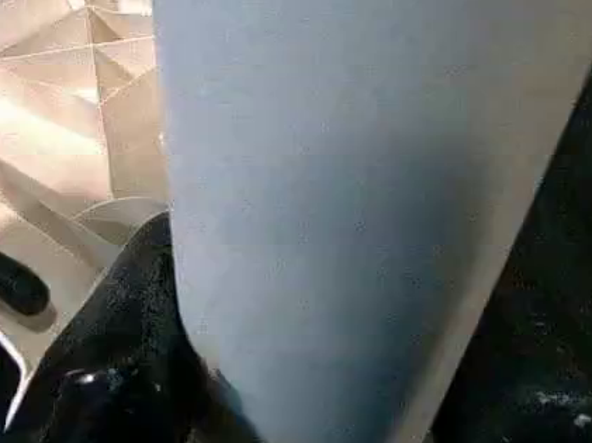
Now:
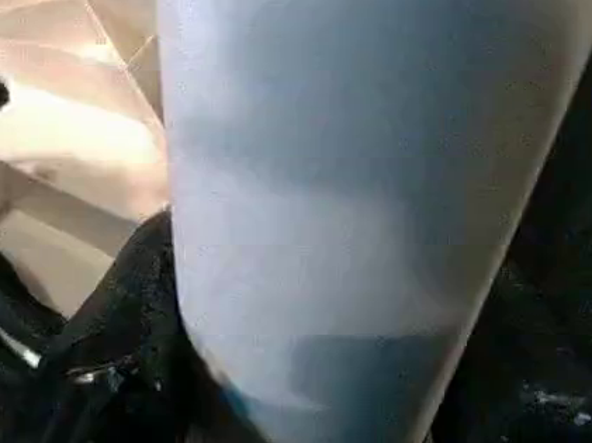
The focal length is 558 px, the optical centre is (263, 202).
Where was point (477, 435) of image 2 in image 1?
on the gripper
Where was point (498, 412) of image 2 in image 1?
on the gripper
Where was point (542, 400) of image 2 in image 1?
on the gripper
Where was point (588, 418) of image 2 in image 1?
on the gripper
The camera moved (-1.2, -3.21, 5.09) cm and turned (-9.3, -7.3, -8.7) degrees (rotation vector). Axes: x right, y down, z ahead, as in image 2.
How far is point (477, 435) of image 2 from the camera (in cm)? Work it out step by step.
In image 1: it moves with the camera, so can't triangulate
Estimated depth ≈ 6.7 cm
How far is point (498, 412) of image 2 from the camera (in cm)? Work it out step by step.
In image 1: it moves with the camera, so can't triangulate
Estimated depth ≈ 6.4 cm
